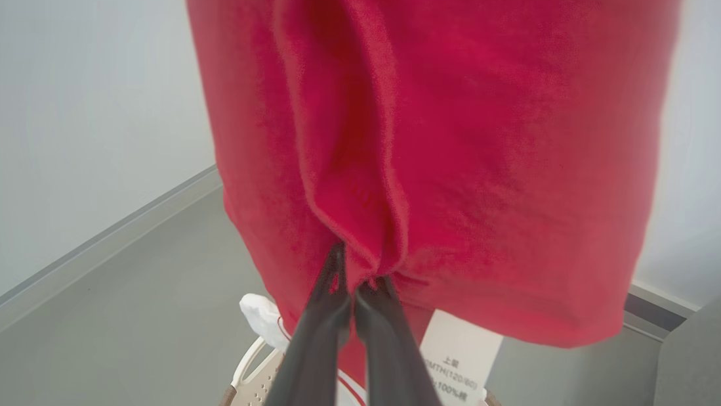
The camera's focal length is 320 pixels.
depth from camera for the point at [121, 102]
0.617 m

distance from camera to the point at [678, 92]?
0.402 m

Checking: how far is the point at [151, 135] from my camera right now?
0.683 m

